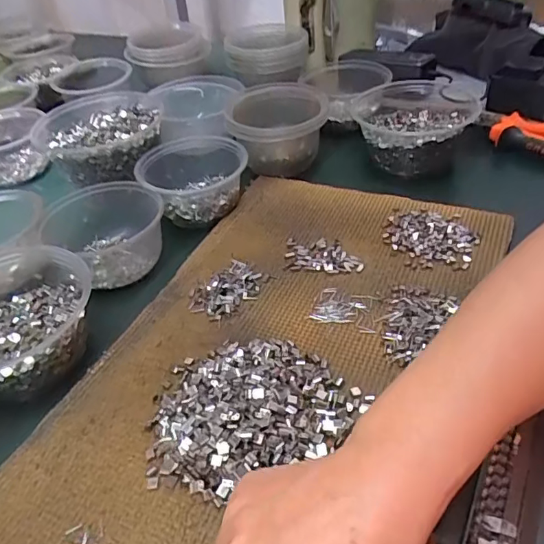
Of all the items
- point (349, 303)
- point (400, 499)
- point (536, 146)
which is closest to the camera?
point (400, 499)

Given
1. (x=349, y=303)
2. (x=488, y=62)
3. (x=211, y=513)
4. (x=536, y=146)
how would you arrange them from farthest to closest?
(x=488, y=62) → (x=536, y=146) → (x=349, y=303) → (x=211, y=513)

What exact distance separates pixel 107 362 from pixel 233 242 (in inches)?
6.32

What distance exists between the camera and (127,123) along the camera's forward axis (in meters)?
0.572

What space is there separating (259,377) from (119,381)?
0.365ft

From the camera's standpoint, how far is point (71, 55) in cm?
79.2

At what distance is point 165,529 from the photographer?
284 millimetres

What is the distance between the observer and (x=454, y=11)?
680 millimetres

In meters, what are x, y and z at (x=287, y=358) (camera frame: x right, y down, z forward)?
(0.011, 0.063, 0.358)

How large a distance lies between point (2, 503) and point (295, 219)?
0.330m

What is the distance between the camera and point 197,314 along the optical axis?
413 millimetres

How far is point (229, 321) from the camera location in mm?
401

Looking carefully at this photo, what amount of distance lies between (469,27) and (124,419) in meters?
0.671

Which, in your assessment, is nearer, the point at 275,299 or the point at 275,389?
the point at 275,389

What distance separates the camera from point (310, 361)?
1.183 ft

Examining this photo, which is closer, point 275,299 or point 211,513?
point 211,513

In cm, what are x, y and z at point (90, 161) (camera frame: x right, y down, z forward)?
(-18.5, -11.3, 50.6)

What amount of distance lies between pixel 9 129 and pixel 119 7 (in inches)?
21.23

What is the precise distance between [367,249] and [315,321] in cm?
9.9

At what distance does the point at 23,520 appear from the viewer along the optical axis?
0.974 feet

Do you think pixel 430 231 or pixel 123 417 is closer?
pixel 123 417

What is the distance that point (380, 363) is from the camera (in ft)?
1.166

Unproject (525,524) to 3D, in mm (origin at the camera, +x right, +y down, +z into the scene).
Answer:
(132, 132, 259)
